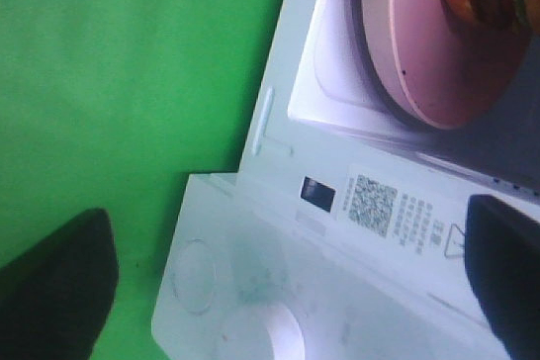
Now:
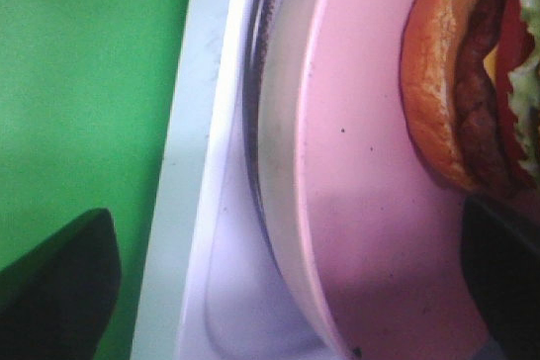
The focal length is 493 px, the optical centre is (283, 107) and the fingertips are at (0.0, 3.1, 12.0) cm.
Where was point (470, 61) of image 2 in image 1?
out of view
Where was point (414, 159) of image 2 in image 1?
[440, 5]
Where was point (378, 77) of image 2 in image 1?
out of view
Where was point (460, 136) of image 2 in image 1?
out of view
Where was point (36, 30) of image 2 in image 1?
out of view
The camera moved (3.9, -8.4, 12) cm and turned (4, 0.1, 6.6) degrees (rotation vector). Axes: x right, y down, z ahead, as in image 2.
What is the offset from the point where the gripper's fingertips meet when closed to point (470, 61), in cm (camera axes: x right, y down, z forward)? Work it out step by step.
In image 1: out of view, so can't triangulate
Depth ≈ 18.8 cm
Right of the camera = (x − centre x) × depth ÷ focal length = (470 − 283) × 18.8 ÷ 493 = 7.1 cm
Down from the camera = (y − centre y) × depth ÷ focal length = (61 − 107) × 18.8 ÷ 493 = -1.8 cm
Offset = (right, down, depth) − fingertips = (7.1, -1.8, 18.8) − (0.0, 3.1, 12.0) = (7.1, -4.9, 6.8) cm
Between the fingers? no
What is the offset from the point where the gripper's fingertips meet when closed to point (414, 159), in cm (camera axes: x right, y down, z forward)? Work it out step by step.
In image 1: (440, 5)
Lens distortion: small
With the camera's turn undone = (440, 5) rotated by (-4, -0.1, -6.6) degrees = (426, 23)
Shift in y = 23 − 159 = -136 px
Pixels from centre = 23 − 107 = -84 px
Depth = (focal length × move down − pixels from centre × move ahead) ÷ shift = (493 × (-8.4) − (-84) × 12) ÷ (-136) = (-4141.2 − (-1008)) ÷ (-136) = -3133.2 ÷ (-136) = 23.0 cm
Right of the camera = (x − centre x) × depth ÷ focal length = (414 − 283) × 23.0 ÷ 493 = 6.1 cm
Down from the camera = (y − centre y) × depth ÷ focal length = (159 − 107) × 23.0 ÷ 493 = 2.4 cm
Offset = (right, down, depth) − fingertips = (6.1, 2.4, 23.0) − (0.0, 3.1, 12.0) = (6.1, -0.7, 11.0) cm
Between the fingers? no
